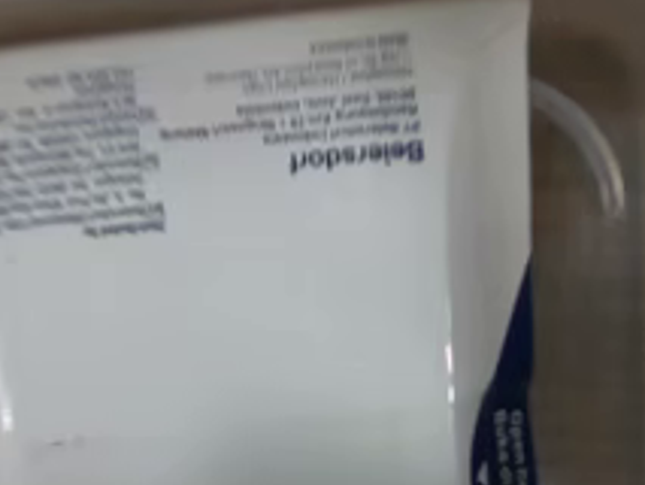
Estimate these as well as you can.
[request] distance from camera to the spot at pixel (549,398)? Report lengths in mm.
[reply] 157 millimetres
[request] In the actual world, the spot at pixel (489,462) is how far from the spot at pixel (619,425)? Report lengths in mm.
[reply] 52 millimetres
[request] Give me the range from the camera to the spot at pixel (234,365). Report lengths in mm.
[reply] 114 millimetres
[request] Report the depth value at the spot at pixel (234,119). Report lengths in mm.
[reply] 110 millimetres
[request] which one closer to camera, the spot at pixel (116,192) or the spot at pixel (619,425)?
[reply] the spot at pixel (116,192)
[request] what depth is the spot at pixel (213,244) at
Report lengths in mm.
[reply] 112 millimetres
